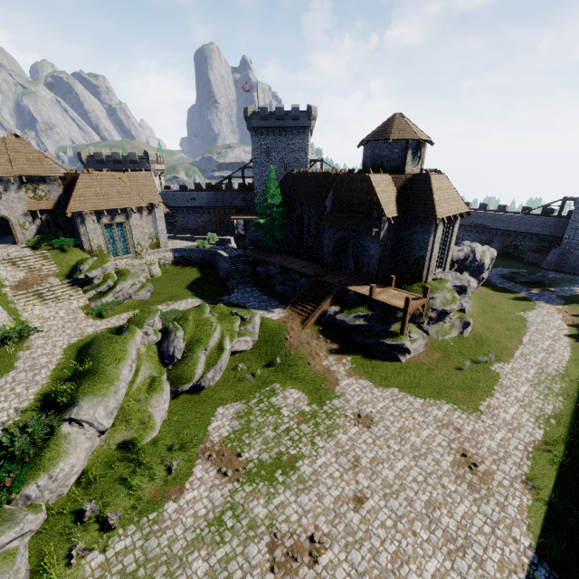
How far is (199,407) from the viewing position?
17719mm

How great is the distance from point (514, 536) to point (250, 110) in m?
54.1

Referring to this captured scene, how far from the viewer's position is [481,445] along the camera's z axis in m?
15.3

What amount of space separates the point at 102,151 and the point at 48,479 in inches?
2005

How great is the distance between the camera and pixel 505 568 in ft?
35.2

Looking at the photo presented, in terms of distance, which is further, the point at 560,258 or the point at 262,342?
the point at 560,258

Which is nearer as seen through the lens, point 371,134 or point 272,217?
point 371,134

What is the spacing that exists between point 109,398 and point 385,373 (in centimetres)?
1710

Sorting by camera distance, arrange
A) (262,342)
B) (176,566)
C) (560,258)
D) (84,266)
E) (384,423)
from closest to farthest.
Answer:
(176,566)
(384,423)
(262,342)
(84,266)
(560,258)

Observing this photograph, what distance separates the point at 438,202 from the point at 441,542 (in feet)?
71.8

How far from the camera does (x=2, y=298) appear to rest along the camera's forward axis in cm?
2128

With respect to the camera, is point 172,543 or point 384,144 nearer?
point 172,543

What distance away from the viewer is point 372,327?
22.5 metres

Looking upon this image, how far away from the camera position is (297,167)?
49969 mm

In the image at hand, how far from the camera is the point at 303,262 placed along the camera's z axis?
103 ft

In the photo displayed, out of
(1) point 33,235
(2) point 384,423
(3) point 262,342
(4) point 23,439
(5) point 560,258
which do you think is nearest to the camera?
(4) point 23,439

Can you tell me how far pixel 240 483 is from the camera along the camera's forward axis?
44.2 feet

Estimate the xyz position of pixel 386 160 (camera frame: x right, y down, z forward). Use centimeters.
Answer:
(858, -1137, 2553)

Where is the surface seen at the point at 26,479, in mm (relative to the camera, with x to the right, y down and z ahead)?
(-10390, 7529, 11445)

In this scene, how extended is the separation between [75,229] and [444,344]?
119ft

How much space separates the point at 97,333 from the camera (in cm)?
2061

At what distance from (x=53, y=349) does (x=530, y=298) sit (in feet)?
148

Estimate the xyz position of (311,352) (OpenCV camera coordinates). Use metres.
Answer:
(1.67, 4.74, 21.83)
